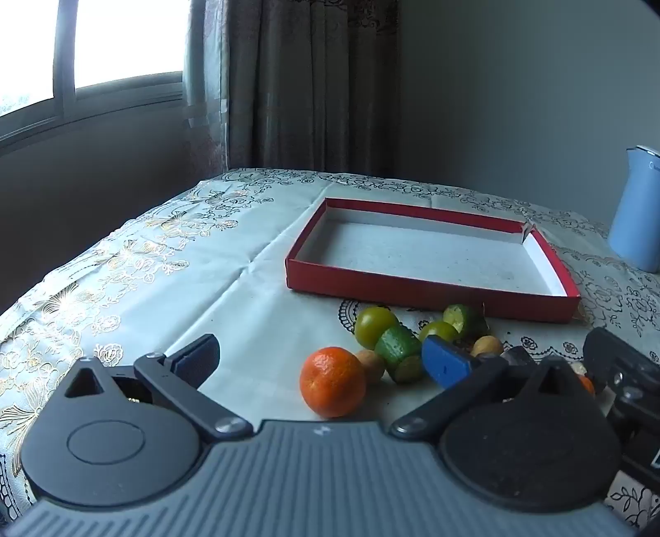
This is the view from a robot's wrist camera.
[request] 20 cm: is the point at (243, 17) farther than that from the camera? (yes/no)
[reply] Yes.
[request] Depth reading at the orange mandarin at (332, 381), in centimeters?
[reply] The depth is 17.3 cm.
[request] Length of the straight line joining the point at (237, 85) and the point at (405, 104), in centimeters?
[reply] Approximately 82.2 cm.
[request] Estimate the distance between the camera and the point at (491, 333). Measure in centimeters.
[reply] It's 25.1 cm away.
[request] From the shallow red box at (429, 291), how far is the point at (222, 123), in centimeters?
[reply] Best guess: 69.2 cm.
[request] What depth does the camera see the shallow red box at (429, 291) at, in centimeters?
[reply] 26.4 cm or so.
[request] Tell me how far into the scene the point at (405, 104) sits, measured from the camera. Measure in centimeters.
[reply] 120.0 cm.
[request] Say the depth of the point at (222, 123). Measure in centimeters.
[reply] The depth is 71.5 cm.
